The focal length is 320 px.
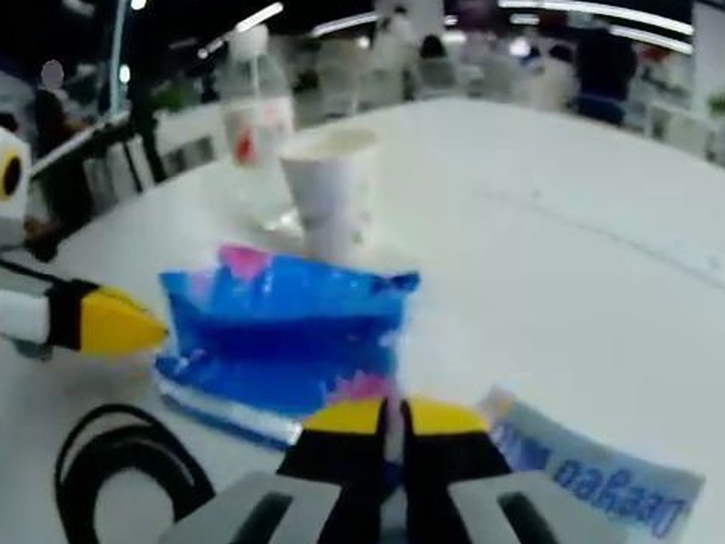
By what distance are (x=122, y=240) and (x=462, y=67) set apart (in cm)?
311.2

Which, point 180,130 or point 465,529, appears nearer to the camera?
point 465,529

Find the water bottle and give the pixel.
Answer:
[253,127]

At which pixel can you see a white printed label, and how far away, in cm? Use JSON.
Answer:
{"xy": [591, 470], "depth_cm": 7.4}

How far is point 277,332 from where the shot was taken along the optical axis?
0.479 ft

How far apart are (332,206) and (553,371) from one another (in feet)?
0.504

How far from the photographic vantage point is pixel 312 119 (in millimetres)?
3265

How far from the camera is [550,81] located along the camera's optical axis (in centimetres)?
173.8

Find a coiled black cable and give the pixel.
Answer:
(114, 470)

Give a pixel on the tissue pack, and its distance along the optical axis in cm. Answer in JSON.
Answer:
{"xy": [288, 332], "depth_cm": 14.6}

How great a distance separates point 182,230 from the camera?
0.313 meters

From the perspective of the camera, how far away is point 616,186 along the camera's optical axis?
29.0 centimetres

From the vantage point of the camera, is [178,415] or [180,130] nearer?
[178,415]

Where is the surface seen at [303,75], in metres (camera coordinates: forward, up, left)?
(4.153, 2.914, 0.935)

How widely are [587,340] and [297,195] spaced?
19.1 cm

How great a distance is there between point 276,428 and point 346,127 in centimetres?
61.2

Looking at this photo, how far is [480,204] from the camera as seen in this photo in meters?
0.278

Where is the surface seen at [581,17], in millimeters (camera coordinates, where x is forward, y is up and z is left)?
(1673, 2235, -1874)

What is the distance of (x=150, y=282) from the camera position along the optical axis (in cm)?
23.9

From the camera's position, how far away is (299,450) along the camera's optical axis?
74mm

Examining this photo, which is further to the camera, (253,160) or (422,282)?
(253,160)
